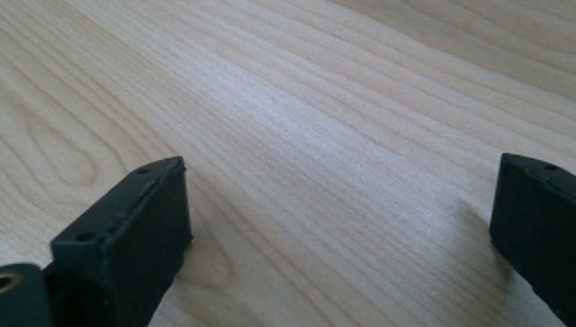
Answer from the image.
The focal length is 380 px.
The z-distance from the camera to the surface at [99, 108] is 12 centimeters.
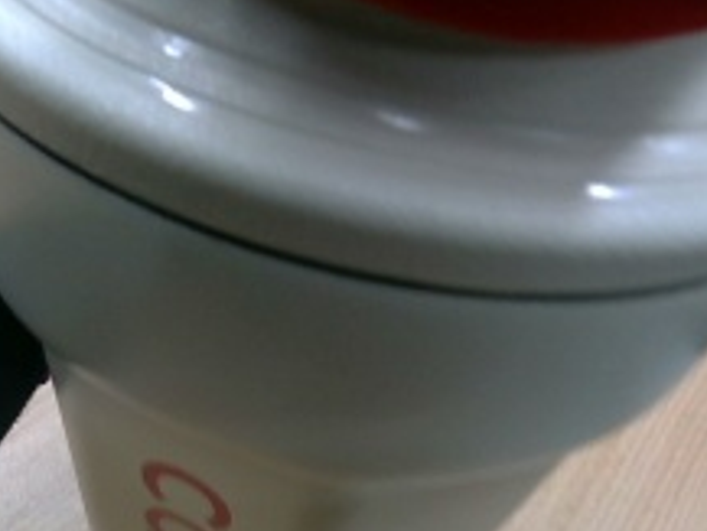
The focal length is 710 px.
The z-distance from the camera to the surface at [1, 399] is 7 centimeters.
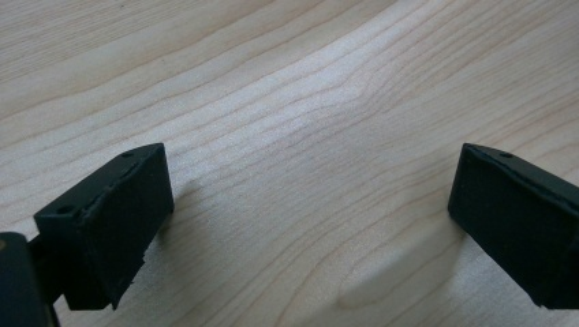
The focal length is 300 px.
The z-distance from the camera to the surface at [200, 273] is 9 centimeters.
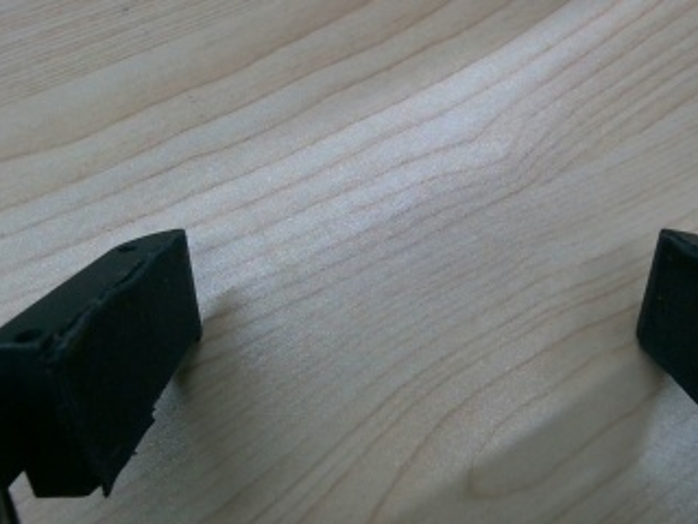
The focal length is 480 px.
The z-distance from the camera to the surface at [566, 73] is 12 centimeters.
